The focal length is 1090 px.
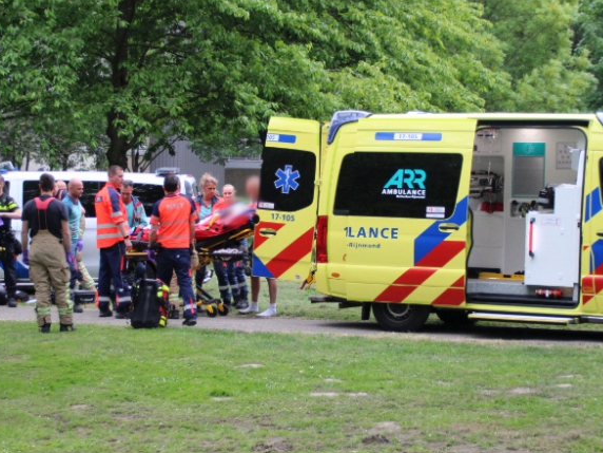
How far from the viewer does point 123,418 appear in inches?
318

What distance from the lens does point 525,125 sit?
1286cm

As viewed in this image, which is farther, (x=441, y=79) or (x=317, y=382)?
(x=441, y=79)

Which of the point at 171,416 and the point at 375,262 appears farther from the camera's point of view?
the point at 375,262

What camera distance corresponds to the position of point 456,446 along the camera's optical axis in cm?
718

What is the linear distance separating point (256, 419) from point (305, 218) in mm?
6208

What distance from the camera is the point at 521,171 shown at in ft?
45.9

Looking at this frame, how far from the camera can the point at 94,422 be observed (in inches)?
311

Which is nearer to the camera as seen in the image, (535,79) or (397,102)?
(397,102)

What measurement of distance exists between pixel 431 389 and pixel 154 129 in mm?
15852

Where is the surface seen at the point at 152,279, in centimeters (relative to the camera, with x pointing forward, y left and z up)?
(1351, 184, -65)

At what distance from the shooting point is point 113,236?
1452cm

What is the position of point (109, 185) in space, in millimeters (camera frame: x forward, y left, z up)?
(14905, 2621, 560)

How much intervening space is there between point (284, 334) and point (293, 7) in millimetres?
13626

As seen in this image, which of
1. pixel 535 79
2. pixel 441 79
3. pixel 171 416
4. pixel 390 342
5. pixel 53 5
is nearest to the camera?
pixel 171 416

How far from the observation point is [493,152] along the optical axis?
1401cm

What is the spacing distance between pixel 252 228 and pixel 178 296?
181 centimetres

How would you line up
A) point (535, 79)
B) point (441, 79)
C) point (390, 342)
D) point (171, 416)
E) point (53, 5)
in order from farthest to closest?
point (535, 79)
point (441, 79)
point (53, 5)
point (390, 342)
point (171, 416)

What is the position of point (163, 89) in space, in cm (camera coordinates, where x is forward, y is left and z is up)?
(2244, 282, 281)

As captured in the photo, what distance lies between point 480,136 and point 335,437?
7236 mm

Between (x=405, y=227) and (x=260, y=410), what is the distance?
545 cm

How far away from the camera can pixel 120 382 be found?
9.36 metres

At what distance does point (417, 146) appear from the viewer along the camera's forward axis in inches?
525
